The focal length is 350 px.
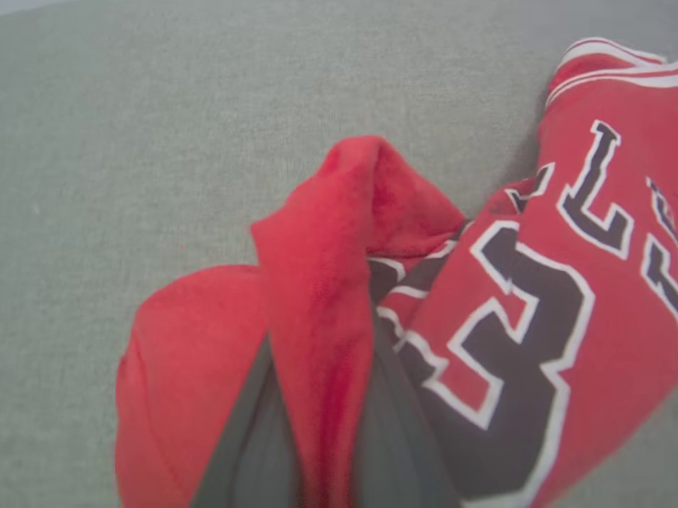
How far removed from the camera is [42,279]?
17.4 centimetres

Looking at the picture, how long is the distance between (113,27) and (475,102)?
0.996 ft

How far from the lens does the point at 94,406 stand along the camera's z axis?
153 millimetres

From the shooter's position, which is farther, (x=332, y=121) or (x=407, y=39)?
(x=407, y=39)

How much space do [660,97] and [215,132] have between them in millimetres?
265

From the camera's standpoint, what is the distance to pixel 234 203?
0.192 metres

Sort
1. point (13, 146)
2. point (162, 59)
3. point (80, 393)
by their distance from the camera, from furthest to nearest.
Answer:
point (162, 59), point (13, 146), point (80, 393)

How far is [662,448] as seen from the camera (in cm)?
15.7

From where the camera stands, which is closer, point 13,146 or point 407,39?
point 13,146

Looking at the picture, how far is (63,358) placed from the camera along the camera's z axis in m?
0.160

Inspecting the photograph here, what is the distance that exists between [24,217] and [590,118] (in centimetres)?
31.4

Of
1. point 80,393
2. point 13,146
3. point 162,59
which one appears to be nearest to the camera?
point 80,393

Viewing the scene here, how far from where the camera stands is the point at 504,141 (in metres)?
0.215

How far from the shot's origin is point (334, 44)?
0.852 ft

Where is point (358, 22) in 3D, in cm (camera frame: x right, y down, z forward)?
(1.6, -19.3, 27.7)

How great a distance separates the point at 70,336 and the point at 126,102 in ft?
0.520

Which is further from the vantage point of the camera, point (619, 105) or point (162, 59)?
point (162, 59)

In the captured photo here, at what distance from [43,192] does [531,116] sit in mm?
310

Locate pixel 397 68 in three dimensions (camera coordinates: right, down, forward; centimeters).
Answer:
(4.2, -13.6, 24.5)

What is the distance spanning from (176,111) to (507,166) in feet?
0.705

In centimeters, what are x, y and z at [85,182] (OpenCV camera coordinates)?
(-15.1, -4.3, 19.9)

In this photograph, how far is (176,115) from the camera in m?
0.222

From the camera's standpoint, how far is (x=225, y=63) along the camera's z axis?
24.8 cm
